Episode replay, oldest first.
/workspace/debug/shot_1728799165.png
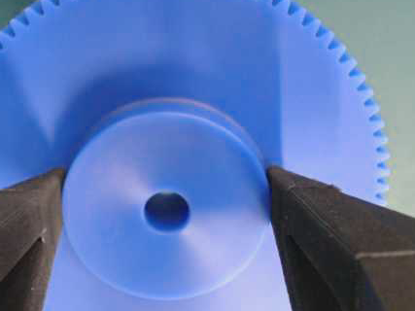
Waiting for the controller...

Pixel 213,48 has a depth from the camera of 155 mm.
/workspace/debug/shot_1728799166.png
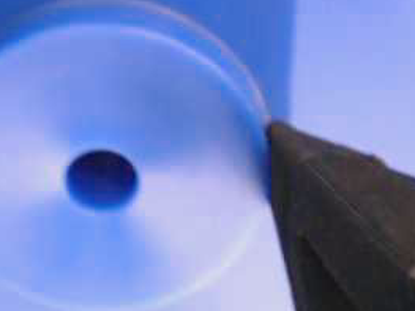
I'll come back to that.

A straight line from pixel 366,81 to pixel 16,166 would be 60 mm long.
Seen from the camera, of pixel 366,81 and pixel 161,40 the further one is pixel 366,81.
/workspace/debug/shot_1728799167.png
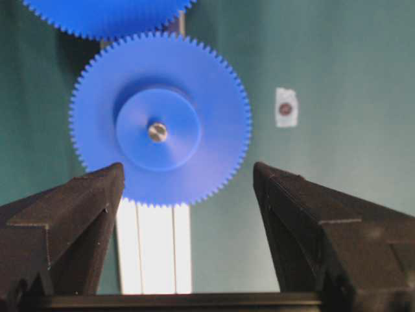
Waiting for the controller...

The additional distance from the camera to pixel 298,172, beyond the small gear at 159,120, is 96 mm.
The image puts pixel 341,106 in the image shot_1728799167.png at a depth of 354 mm.
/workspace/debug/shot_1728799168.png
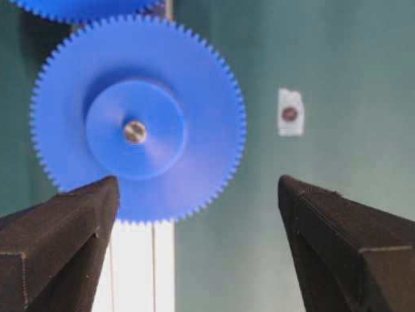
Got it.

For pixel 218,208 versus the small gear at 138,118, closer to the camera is the small gear at 138,118.
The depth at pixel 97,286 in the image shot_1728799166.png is 170 mm.
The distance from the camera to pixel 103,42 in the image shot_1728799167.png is 316 mm.
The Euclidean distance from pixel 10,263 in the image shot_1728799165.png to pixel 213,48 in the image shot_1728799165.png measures 71 mm.
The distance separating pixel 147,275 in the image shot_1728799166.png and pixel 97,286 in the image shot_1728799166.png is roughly 9 mm.
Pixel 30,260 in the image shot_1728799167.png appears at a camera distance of 90 mm.
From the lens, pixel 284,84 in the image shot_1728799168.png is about 367 mm away.
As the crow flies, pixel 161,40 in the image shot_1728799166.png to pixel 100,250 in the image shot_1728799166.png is 39 mm.
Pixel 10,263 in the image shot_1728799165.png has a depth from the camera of 121 mm.
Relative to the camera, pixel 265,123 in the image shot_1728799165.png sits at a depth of 162 mm.
